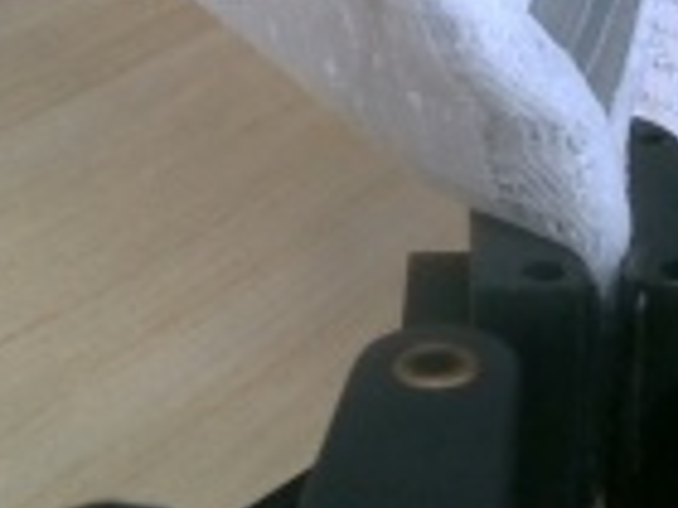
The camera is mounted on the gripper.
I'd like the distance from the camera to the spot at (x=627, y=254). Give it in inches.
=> 3.4
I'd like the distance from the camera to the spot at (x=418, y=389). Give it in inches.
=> 2.8
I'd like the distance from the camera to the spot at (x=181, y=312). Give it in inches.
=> 6.2
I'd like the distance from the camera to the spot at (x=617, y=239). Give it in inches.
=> 3.4
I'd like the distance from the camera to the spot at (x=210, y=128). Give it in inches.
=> 6.6
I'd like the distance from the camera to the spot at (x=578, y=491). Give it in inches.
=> 3.3
